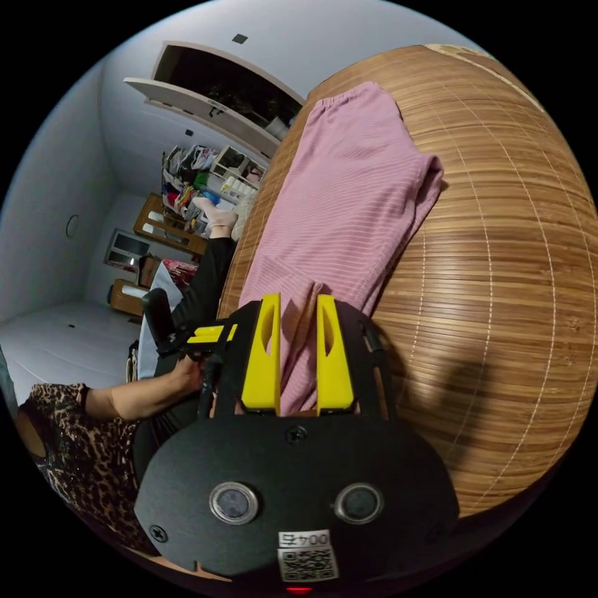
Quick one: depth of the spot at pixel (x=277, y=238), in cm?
Looks like 29.3 cm.
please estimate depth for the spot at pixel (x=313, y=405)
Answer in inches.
Approximately 7.1 in.
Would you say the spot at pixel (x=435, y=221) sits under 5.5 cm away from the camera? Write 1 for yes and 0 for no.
0
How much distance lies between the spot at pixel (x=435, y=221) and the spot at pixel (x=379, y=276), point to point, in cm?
Around 8.5 cm.
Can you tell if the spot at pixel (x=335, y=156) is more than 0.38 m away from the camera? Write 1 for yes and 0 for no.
0
